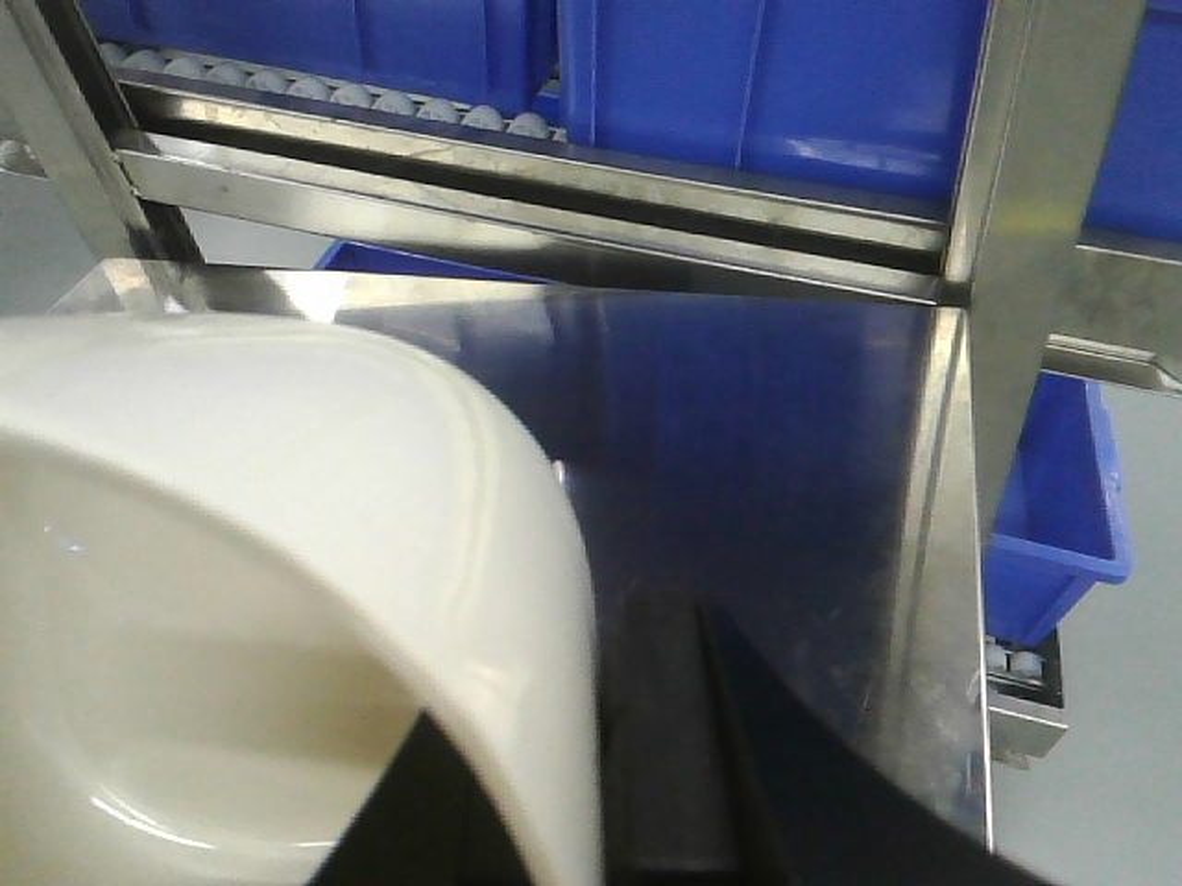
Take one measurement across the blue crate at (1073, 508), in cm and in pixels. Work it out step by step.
Physical span ≈ 30.0 cm
Opposite edges: (1033, 645), (1104, 407)
Apparent span = √((1104 - 1033)² + (645 - 407)²) = 248 px
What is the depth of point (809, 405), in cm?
49.4
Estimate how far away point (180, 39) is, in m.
0.70
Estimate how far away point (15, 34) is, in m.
0.57
